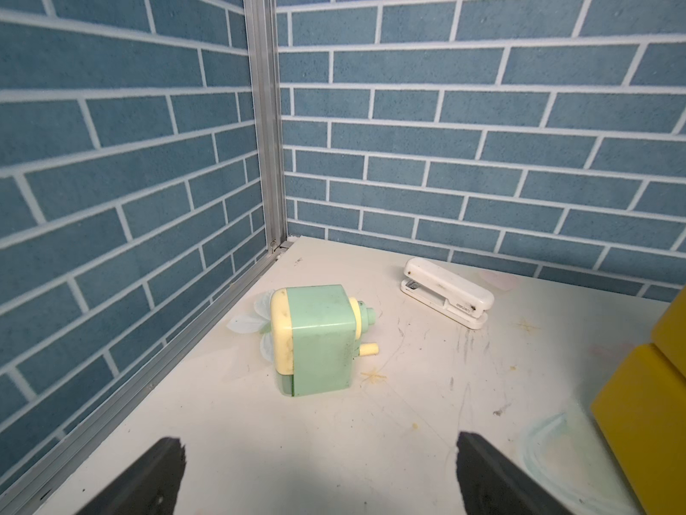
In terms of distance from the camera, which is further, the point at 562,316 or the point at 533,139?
the point at 533,139

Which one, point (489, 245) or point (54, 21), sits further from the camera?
point (489, 245)

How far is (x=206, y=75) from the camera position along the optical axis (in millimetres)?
370

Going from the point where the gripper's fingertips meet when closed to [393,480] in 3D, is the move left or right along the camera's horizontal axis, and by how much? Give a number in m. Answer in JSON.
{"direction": "right", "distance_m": 0.043}

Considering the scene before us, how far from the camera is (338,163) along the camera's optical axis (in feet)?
1.612

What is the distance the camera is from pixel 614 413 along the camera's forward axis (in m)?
0.232

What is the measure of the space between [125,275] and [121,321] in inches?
1.90

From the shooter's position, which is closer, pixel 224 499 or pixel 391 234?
pixel 224 499

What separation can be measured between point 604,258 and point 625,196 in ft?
0.269

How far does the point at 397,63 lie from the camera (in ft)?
1.347

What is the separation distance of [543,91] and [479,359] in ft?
1.027

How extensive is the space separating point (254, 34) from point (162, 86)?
176 millimetres

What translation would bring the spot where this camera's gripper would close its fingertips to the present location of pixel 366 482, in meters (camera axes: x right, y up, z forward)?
(0.024, -0.091, 0.104)

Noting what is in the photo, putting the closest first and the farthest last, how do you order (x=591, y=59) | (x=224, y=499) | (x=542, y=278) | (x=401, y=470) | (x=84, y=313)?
(x=224, y=499) → (x=401, y=470) → (x=84, y=313) → (x=591, y=59) → (x=542, y=278)

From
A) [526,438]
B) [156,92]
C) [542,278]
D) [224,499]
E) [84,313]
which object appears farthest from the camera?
[542,278]

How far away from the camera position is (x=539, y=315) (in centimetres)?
36.3

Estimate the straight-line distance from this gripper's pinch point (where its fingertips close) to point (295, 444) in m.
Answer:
0.145

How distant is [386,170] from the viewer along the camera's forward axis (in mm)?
474

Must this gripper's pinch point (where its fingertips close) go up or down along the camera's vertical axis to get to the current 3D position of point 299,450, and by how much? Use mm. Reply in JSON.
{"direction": "down", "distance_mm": 80}

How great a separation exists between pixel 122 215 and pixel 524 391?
0.427 m

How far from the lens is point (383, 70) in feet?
1.370

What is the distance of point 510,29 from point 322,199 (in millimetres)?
317

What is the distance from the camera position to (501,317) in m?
0.356

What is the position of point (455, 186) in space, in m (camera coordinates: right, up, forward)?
(0.164, 0.097, 0.455)

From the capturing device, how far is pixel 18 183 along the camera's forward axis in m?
0.204

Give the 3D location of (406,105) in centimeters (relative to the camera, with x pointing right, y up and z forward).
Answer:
(8.6, 19.8, 43.0)

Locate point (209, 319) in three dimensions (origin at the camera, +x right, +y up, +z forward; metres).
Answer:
(-0.159, -0.069, 0.325)
